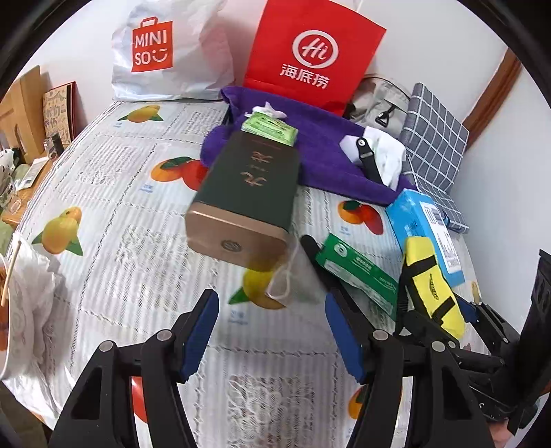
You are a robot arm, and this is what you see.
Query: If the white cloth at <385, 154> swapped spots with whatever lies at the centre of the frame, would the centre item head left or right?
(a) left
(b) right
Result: b
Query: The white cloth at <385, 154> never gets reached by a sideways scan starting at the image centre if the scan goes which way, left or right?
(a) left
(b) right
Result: a
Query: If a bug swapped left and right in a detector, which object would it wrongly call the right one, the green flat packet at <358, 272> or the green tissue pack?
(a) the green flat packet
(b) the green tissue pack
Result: b
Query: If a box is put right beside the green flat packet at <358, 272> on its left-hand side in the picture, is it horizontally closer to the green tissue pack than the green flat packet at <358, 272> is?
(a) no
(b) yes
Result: b
